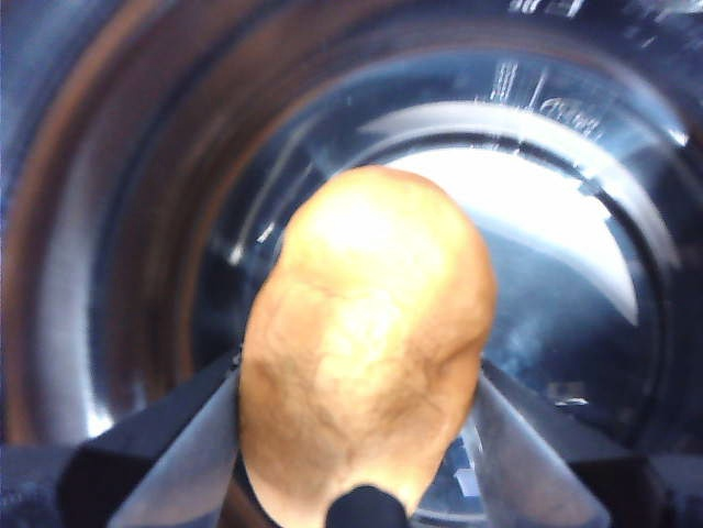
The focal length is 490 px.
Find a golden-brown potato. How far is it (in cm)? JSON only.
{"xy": [363, 331], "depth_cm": 8.3}
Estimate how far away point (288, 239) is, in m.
0.10
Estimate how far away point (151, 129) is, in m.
0.13
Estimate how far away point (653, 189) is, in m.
0.16
